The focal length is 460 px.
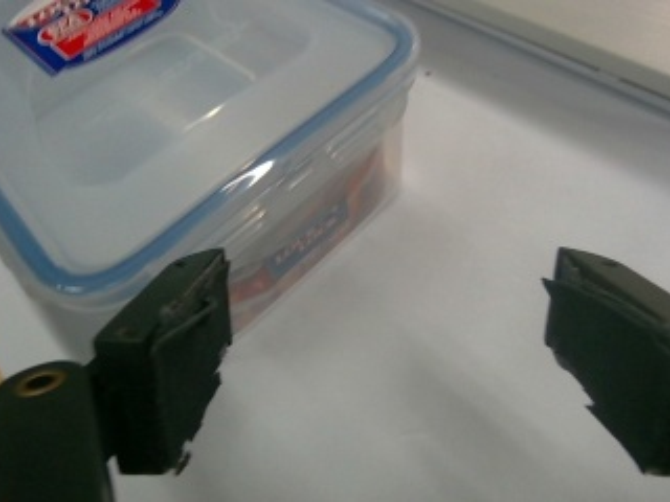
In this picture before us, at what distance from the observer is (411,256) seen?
0.563 ft

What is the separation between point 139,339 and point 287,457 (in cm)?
9.3

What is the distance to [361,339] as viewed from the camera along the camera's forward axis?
0.157 m

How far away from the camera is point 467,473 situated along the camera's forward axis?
0.132m

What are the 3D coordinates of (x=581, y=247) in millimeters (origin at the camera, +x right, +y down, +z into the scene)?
(90, -1, 163)

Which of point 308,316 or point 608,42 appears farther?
point 608,42

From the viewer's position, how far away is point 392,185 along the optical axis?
18.8 cm

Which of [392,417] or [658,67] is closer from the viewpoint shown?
[392,417]

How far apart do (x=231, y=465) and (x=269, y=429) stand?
1.5cm

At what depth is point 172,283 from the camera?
0.082m

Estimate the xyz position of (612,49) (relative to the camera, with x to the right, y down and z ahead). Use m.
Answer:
(0.121, -0.088, 0.193)

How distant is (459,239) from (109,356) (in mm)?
134

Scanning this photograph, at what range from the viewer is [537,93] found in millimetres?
206

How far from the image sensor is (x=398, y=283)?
0.167m

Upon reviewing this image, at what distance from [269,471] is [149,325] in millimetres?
92

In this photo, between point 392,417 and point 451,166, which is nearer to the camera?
point 392,417

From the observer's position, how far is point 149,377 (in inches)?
2.61
